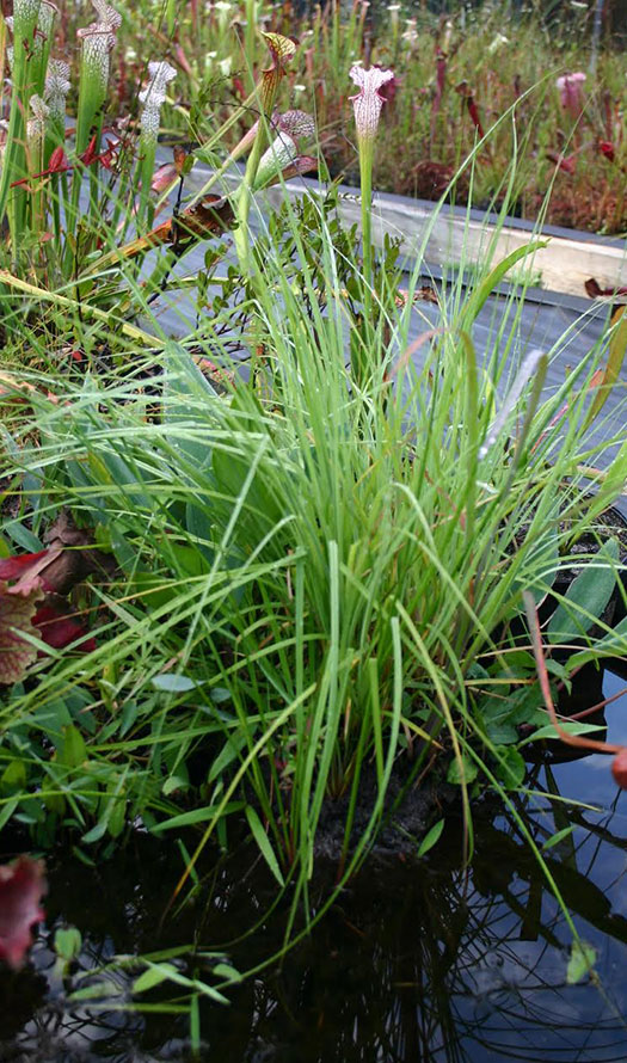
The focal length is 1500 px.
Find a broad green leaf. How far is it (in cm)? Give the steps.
Pixel: (586, 595)
Endpoints: (557, 641), (618, 540)
Span in pixels = √((618 - 557)² + (641 - 540)²) = 118 px
Actual span ≈ 11.1 cm
Depth = focal length × actual span / span in pixels = 1500 × 11.1 / 118 = 141.1 cm
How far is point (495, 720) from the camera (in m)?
1.338
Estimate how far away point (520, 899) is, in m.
1.241
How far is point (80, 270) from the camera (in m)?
1.802
